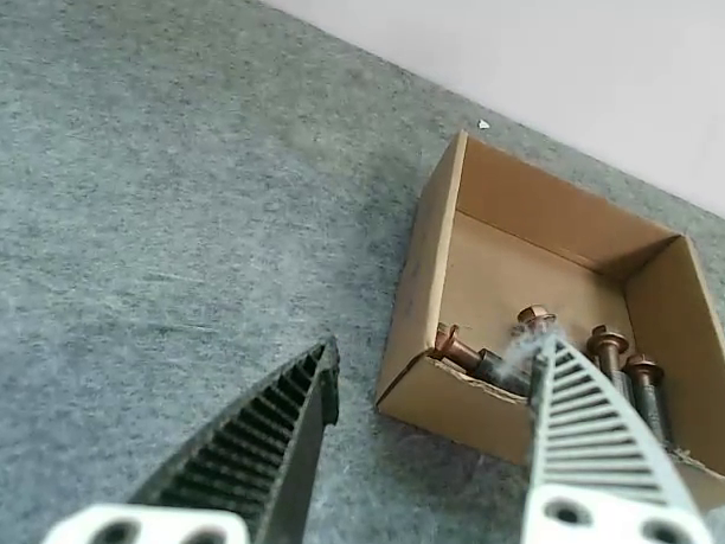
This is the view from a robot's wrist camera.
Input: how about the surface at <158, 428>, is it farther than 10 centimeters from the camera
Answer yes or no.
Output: Yes.
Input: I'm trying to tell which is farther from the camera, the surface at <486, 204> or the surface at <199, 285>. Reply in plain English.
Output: Between the surface at <486, 204> and the surface at <199, 285>, the object deeper in the scene is the surface at <486, 204>.
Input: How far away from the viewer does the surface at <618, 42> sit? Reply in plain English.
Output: The surface at <618, 42> appears at a camera distance of 39.1 centimeters.
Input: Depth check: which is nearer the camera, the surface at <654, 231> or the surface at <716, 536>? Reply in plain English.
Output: Of the two, the surface at <654, 231> and the surface at <716, 536>, the one nearest the camera is the surface at <716, 536>.
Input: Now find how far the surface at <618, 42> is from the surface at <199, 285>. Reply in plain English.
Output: As the crow flies, the surface at <199, 285> to the surface at <618, 42> is 34.9 centimeters.
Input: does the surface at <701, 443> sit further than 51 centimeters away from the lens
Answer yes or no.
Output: No.
